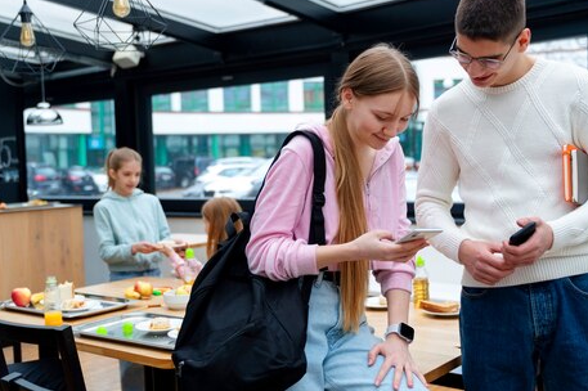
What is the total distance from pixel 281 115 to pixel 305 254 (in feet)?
15.5

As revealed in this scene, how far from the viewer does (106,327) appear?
7.87 ft

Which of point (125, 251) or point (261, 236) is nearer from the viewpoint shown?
point (261, 236)

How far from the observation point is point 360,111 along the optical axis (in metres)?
1.65

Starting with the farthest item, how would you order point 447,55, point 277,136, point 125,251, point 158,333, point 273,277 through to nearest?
point 277,136 → point 447,55 → point 125,251 → point 158,333 → point 273,277

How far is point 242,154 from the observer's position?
21.2 ft

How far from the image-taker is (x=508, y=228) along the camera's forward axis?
5.56 feet

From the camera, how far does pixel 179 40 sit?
6097 millimetres

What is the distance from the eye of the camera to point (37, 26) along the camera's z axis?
20.0ft

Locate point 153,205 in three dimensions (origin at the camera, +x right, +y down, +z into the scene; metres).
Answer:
(-0.80, 0.06, 4.15)

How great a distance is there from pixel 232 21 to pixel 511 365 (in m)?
4.67

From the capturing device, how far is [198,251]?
5969 mm

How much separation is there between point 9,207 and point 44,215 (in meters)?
0.29

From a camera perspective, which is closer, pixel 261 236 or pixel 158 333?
pixel 261 236

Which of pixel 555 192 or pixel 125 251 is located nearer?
pixel 555 192

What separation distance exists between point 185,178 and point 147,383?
160 inches

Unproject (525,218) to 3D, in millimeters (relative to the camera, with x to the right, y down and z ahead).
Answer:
(510, 50, 1627)

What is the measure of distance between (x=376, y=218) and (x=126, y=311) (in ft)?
4.38

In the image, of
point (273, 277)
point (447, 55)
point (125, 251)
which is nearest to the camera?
point (273, 277)

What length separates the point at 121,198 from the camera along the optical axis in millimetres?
3969

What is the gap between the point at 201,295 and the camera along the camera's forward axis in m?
1.60

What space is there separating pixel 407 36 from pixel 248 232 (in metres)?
3.65

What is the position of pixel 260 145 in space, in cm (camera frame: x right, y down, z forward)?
(-29, -43, 632)
